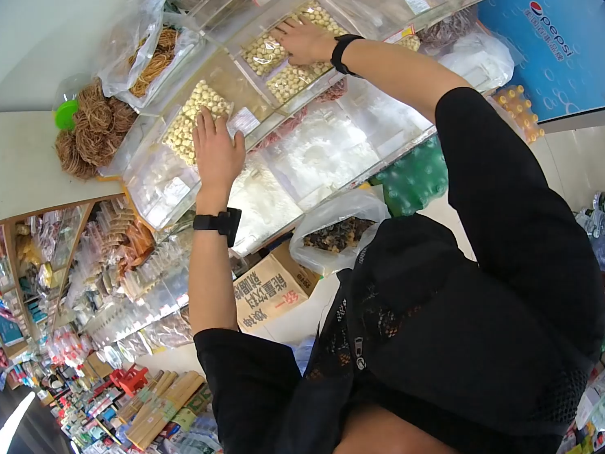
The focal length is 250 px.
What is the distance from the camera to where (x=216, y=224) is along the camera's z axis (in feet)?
1.180

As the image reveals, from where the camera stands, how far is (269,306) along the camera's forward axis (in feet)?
2.662

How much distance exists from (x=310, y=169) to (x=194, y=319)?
559 mm

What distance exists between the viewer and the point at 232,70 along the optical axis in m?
0.441

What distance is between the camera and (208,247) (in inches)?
13.75

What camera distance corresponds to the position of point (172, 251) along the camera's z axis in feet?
2.683

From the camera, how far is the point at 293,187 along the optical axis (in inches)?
31.88

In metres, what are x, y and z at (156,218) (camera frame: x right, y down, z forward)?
(-0.394, -0.019, 0.595)

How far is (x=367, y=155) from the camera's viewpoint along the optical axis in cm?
71.9

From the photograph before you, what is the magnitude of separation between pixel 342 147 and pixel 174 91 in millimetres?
491

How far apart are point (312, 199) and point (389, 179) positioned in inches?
11.45

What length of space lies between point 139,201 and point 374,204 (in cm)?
66.9

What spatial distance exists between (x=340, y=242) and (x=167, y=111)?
0.640m

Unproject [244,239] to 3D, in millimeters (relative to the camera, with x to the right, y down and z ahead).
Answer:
(-200, 43, 848)

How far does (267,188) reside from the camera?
0.823 m

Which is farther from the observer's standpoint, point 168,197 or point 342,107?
point 342,107

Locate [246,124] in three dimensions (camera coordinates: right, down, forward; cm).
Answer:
(-11.4, -20.9, 47.0)

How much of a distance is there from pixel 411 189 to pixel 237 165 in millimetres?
639

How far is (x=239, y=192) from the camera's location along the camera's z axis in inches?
31.59
